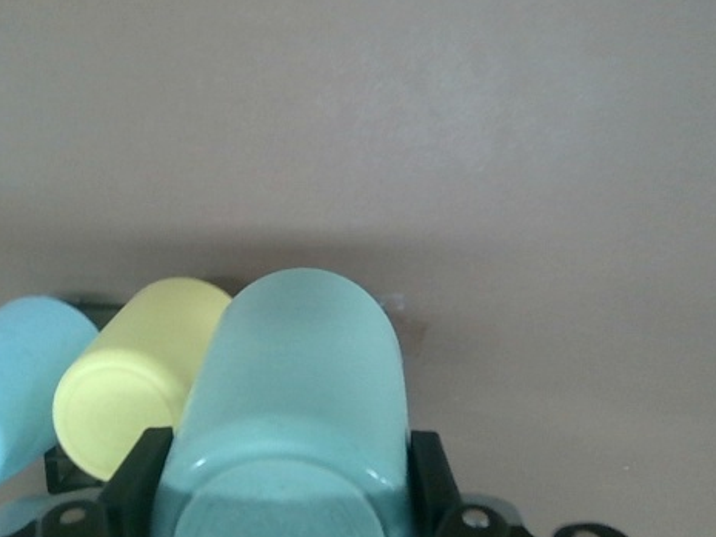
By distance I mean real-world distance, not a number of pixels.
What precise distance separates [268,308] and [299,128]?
0.218 metres

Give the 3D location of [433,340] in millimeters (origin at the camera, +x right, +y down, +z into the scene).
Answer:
(48, 46, 389)

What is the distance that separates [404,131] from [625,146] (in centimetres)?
13.6

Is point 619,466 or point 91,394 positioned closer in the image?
point 91,394

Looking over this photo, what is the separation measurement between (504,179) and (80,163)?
0.270 metres

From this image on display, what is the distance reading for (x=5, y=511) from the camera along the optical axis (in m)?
0.330

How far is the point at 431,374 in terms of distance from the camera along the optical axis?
0.393 m

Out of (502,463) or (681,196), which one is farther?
(502,463)

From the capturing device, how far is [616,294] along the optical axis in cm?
38.2

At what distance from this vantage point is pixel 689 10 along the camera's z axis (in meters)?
0.354

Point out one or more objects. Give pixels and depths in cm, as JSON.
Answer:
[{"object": "sage green cup", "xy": [287, 423], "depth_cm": 11.8}]

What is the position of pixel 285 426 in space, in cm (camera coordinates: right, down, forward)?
(-1.4, 3.1, 11.7)

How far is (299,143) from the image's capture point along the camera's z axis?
0.370 meters

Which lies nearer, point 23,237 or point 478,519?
point 478,519

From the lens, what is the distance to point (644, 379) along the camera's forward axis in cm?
39.1

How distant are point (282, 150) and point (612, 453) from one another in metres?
0.290

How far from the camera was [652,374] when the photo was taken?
39.0cm

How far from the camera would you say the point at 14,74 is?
36.5 cm
